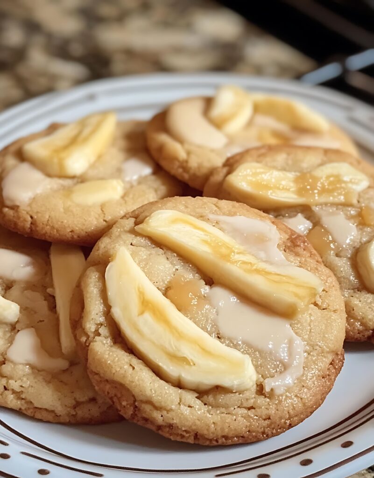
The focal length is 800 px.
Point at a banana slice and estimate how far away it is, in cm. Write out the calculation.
Position in the image: (233, 263)
Endpoints: (146, 218), (312, 301)
Size in pixels = √((312 − 146)² + (301 − 218)²) = 186 px
Real size ≈ 5.7 cm
Depth = focal length × real size ÷ size in pixels = 800 × 5.7 ÷ 186 = 24.5 cm
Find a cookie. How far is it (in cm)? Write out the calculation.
Position in the image: (208, 323)
Endpoints: (82, 276), (338, 371)
Size in pixels = √((338 − 82)² + (371 − 276)²) = 273 px
Real size ≈ 8.2 cm
Depth = focal length × real size ÷ size in pixels = 800 × 8.2 ÷ 273 = 24.0 cm
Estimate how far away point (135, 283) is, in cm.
23.9
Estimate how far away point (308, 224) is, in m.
0.276
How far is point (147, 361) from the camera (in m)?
0.232
